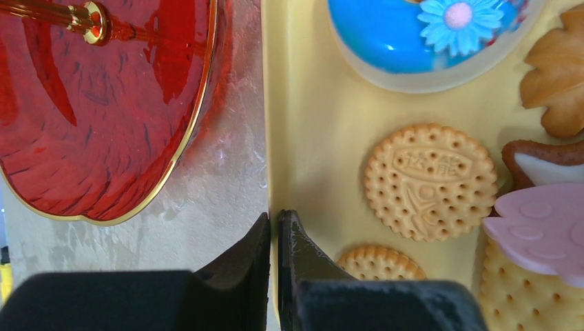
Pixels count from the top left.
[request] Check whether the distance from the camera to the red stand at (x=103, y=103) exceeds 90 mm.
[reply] yes
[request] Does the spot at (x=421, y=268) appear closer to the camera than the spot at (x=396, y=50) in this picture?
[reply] no
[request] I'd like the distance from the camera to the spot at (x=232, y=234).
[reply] The spot at (x=232, y=234) sits about 174 mm away.
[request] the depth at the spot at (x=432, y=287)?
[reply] Its depth is about 32 mm.
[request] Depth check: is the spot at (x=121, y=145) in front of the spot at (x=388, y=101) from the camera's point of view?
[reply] no
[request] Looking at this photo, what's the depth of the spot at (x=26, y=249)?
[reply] Roughly 278 mm from the viewpoint.
